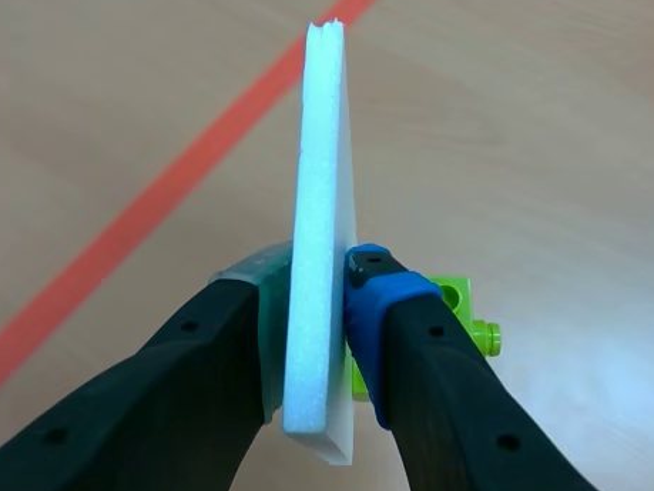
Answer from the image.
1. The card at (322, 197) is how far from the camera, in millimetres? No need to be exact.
96 mm.
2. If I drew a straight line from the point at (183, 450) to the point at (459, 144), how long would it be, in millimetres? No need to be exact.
260 mm.
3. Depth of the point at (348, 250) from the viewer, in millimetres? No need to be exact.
121 mm.
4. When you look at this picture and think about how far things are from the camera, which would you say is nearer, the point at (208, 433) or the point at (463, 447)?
The point at (463, 447).
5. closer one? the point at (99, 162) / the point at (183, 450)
The point at (183, 450).
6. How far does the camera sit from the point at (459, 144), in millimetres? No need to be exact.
307 mm.
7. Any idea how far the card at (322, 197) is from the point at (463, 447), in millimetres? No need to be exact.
49 mm.
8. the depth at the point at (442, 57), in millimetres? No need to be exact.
342 mm.
